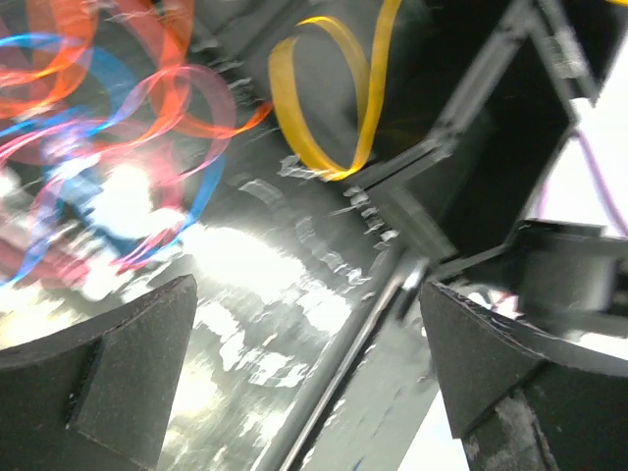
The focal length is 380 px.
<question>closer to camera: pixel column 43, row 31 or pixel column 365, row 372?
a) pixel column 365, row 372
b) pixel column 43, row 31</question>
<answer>b</answer>
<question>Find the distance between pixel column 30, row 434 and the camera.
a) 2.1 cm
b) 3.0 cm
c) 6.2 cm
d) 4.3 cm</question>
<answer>c</answer>
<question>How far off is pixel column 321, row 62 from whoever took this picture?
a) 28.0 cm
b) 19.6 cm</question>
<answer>a</answer>
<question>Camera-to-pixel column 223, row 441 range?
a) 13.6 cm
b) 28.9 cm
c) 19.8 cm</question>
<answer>b</answer>
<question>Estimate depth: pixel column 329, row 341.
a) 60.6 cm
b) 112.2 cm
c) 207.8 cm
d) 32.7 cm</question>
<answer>d</answer>
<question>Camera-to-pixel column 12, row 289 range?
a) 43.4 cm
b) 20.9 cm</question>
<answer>b</answer>
